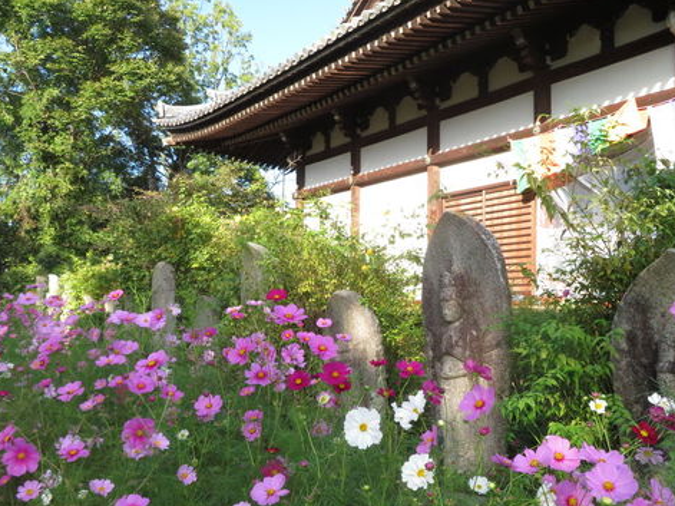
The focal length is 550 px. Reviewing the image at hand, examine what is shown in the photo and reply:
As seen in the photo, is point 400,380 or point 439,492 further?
point 400,380

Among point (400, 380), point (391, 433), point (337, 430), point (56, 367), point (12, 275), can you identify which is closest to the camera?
point (391, 433)

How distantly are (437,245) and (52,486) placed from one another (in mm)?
1723

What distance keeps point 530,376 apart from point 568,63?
423 centimetres

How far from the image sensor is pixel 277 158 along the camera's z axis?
34.8 ft

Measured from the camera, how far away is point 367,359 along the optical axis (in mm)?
2683

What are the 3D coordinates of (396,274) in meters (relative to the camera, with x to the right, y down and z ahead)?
(0.45, 0.16, 4.15)

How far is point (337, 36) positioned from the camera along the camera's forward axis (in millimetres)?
5834

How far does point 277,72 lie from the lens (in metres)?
6.86

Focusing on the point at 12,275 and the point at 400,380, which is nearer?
the point at 400,380

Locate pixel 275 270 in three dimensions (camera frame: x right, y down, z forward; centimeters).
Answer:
(-46, 13, 410)

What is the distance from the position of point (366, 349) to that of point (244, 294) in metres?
1.74

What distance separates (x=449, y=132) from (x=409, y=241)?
55.8 inches

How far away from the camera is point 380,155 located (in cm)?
769

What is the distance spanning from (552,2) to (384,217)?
3.49m

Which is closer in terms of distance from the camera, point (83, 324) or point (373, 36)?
point (83, 324)

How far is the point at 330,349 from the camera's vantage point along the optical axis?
151cm

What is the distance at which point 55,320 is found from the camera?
9.26ft

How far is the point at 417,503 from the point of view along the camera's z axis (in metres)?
1.12

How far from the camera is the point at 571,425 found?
202 cm

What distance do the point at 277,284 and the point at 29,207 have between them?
14.7m

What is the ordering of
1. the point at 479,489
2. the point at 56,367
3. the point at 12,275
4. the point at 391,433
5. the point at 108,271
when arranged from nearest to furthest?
the point at 479,489
the point at 391,433
the point at 56,367
the point at 108,271
the point at 12,275

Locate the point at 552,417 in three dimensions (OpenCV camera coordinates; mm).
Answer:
(888, 681, 2215)
